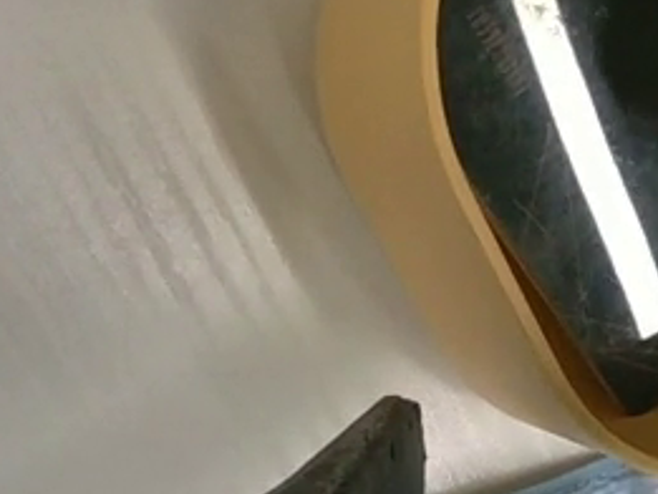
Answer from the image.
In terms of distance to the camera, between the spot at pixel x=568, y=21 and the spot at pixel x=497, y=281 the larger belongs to the spot at pixel x=568, y=21.
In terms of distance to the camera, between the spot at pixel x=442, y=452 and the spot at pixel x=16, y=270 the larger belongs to the spot at pixel x=442, y=452.
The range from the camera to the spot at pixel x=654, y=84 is 0.169 m.
